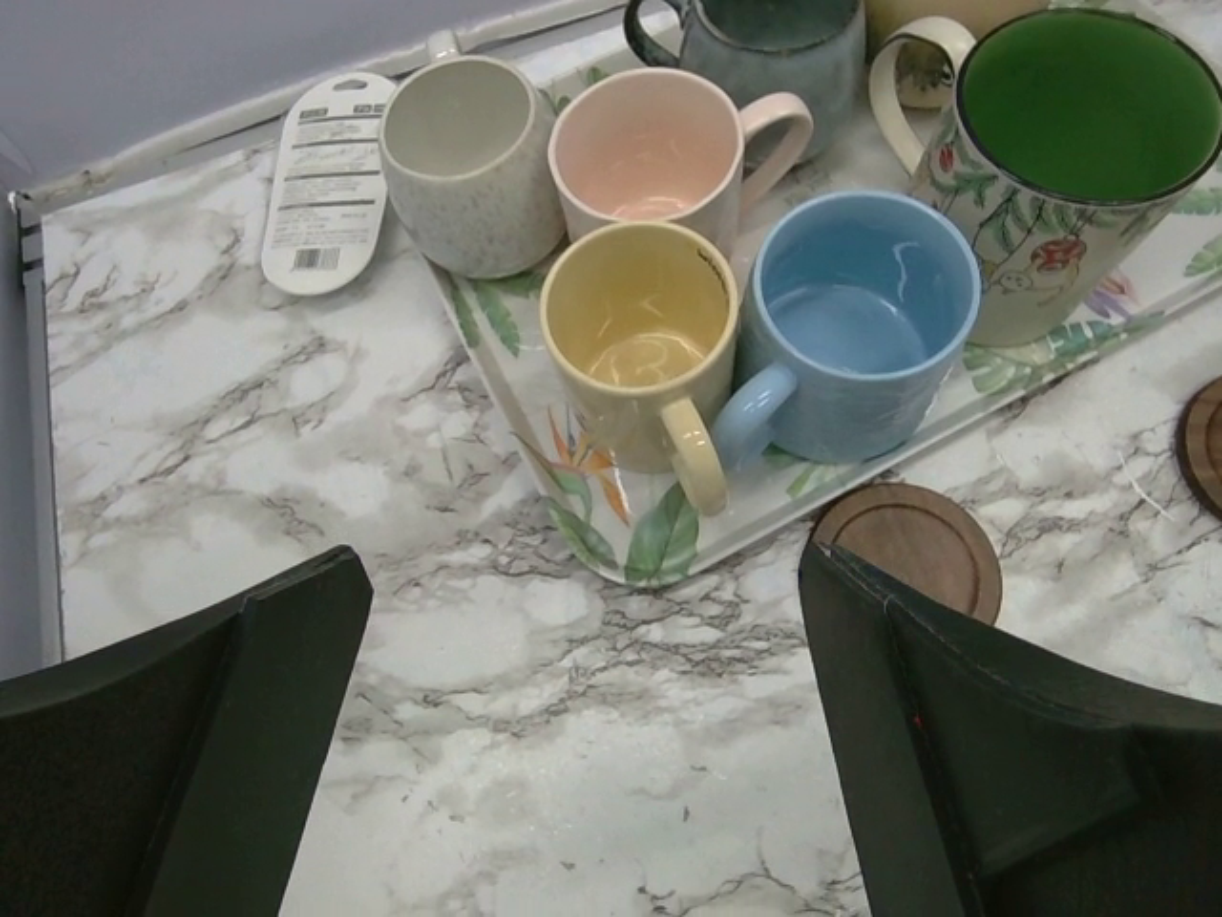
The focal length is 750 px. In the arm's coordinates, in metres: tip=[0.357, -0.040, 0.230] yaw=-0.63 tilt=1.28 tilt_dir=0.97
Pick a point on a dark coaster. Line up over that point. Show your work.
Dark coaster: pixel (919, 535)
Where the gripper would land: (644, 688)
Error right in the image ≈ 0.132 m
Error up in the image ≈ 0.065 m
Image right, in the arm's axes = (cos(yaw), sin(yaw)) = (cos(-0.63), sin(-0.63)) = (0.808, -0.589)
Image up, in the arm's axes = (-sin(yaw), cos(yaw)) = (0.589, 0.808)
Move = error right × image right + error up × image up = 0.132 × (0.808, -0.589) + 0.065 × (0.589, 0.808) = (0.145, -0.025) m
New position = tip + move = (0.357, -0.040) + (0.145, -0.025) = (0.502, -0.065) m
Distance to move = √(0.145² + (-0.025)²) = 0.147 m
Lined up to begin with (within 0.02 m)? 0.147 ≥ 0.02, so no
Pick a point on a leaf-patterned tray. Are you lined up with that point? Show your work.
Leaf-patterned tray: pixel (631, 524)
Where the gripper would land: (644, 688)
Error right in the image ≈ -0.005 m
Error up in the image ≈ 0.078 m
Image right, in the arm's axes = (cos(yaw), sin(yaw)) = (cos(-0.63), sin(-0.63)) = (0.808, -0.589)
Image up, in the arm's axes = (-sin(yaw), cos(yaw)) = (0.589, 0.808)
Move = error right × image right + error up × image up = -0.005 × (0.808, -0.589) + 0.078 × (0.589, 0.808) = (0.042, 0.066) m
New position = tip + move = (0.357, -0.040) + (0.042, 0.066) = (0.399, 0.026) m
Distance to move = √(0.042² + 0.066²) = 0.078 m
Lined up (within 0.02 m)? 0.078 ≥ 0.02, so no
